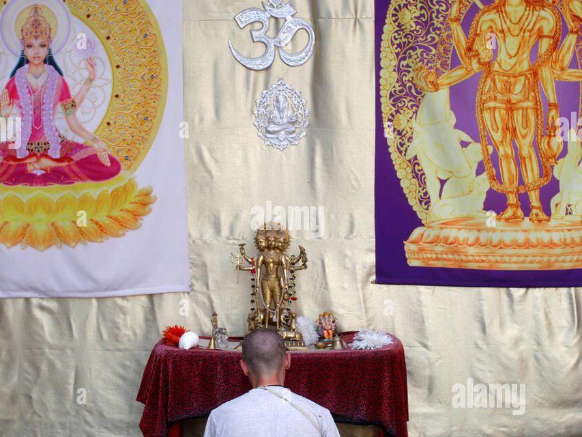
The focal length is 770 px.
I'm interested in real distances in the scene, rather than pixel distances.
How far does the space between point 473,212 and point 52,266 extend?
2.78 metres

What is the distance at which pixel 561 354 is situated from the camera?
5092 millimetres

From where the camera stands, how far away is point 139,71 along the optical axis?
16.7 ft

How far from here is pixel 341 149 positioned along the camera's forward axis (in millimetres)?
5111

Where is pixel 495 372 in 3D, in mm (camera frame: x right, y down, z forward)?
(1347, 1013, 5066)

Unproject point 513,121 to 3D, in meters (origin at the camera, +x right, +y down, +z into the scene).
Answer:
(1.45, -0.63, 5.09)

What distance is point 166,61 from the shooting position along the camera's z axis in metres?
5.10

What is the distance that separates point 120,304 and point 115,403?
0.65m

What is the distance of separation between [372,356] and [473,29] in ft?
7.58

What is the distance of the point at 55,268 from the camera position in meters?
5.05

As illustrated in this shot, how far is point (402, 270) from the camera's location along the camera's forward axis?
5.07 m

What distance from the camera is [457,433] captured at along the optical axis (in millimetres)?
5032

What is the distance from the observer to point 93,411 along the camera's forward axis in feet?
16.5

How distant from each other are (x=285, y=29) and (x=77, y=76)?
1.39m

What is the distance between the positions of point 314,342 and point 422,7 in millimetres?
2290

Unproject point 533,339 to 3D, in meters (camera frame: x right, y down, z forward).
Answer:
(1.60, 0.80, 5.10)

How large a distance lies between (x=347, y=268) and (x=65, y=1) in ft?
8.33

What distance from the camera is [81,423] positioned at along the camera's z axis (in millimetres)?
5031
